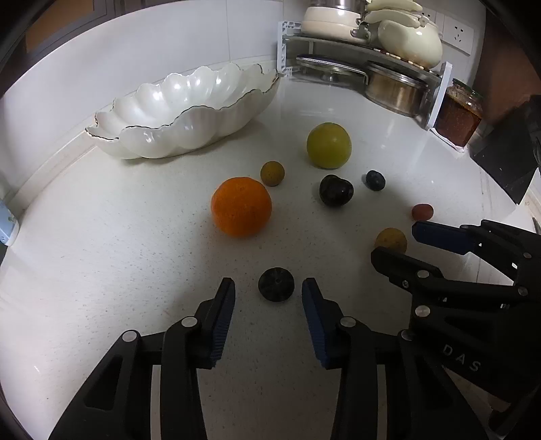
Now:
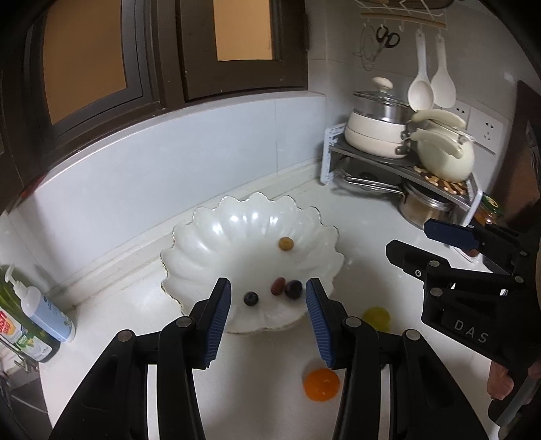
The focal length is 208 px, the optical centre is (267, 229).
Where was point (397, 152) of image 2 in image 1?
[354, 35]
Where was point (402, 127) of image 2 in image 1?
[358, 15]
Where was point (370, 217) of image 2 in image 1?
[330, 94]
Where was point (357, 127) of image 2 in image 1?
[312, 16]
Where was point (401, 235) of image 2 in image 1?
[367, 108]
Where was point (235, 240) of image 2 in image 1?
[175, 104]
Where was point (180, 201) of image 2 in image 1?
[127, 82]
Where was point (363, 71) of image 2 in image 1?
out of view
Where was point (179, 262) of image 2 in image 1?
[113, 122]
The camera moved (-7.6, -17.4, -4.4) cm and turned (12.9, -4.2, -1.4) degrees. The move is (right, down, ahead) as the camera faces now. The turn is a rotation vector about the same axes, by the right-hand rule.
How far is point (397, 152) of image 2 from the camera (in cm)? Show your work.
In image 1: (354, 35)
Lens distortion: too large to triangulate
Depth ≈ 38.4 cm
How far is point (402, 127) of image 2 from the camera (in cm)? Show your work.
In image 1: (358, 15)
Lens distortion: too large to triangulate
Depth ≈ 36.0 cm
